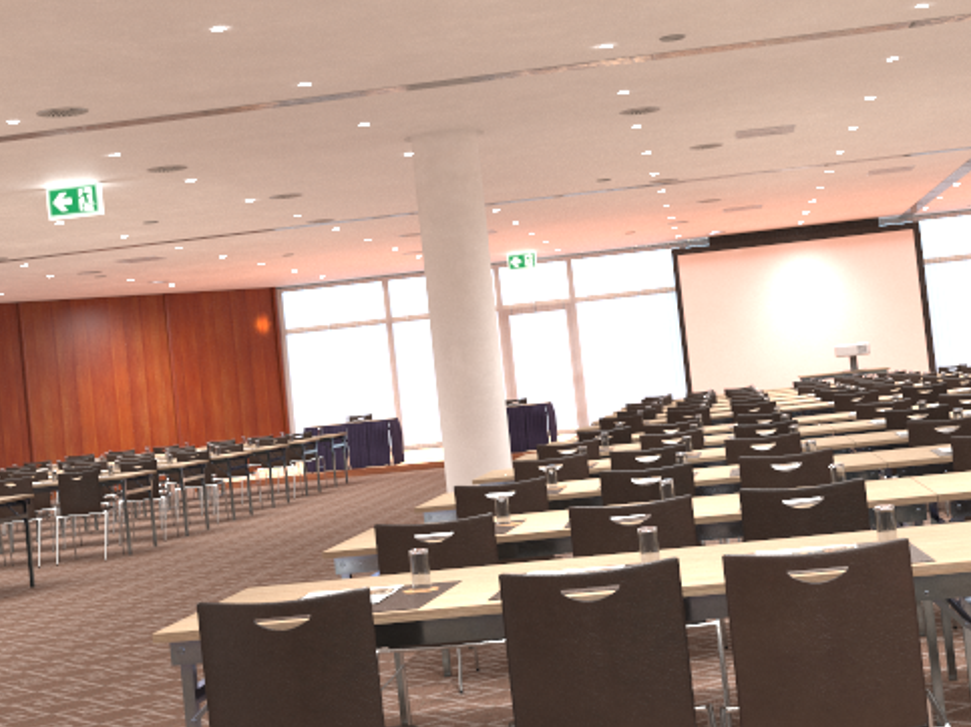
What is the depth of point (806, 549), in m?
4.882
